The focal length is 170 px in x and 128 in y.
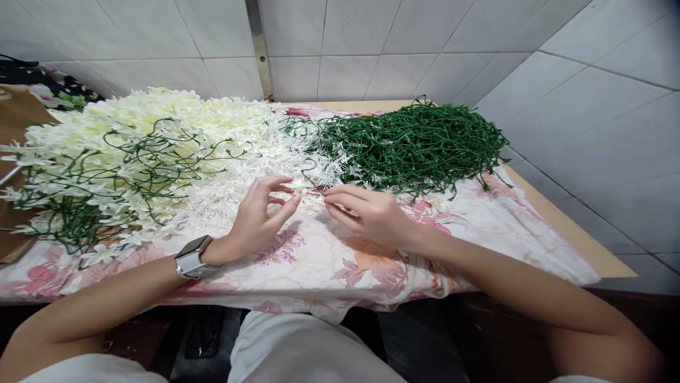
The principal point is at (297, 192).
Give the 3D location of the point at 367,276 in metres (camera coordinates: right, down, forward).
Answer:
(0.090, 0.144, 0.215)

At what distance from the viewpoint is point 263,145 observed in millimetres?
321

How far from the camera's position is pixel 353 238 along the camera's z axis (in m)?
0.244

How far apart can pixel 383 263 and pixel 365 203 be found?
0.423 ft

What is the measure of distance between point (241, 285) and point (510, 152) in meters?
0.780

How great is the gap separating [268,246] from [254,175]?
14.4 cm

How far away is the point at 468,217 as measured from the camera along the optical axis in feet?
0.871

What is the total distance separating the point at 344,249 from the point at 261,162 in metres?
0.217

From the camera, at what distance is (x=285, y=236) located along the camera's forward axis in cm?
25.0

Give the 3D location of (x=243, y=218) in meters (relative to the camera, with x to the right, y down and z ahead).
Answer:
(-0.062, 0.040, 0.189)

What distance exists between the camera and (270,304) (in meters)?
0.379

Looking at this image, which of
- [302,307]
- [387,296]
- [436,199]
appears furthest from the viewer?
[302,307]

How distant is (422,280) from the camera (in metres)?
0.214

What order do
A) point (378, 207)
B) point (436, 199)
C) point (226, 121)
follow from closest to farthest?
point (378, 207)
point (436, 199)
point (226, 121)

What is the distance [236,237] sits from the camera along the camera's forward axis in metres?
0.189

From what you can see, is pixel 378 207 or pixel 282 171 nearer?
pixel 378 207

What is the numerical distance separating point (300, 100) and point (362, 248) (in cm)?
56.3

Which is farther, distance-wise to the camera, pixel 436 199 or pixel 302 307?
pixel 302 307

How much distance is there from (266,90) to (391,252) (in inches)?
25.63

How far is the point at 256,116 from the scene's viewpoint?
354 millimetres

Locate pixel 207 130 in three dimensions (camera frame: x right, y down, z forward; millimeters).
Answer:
(-168, -152, 311)

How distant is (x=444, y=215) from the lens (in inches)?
10.47
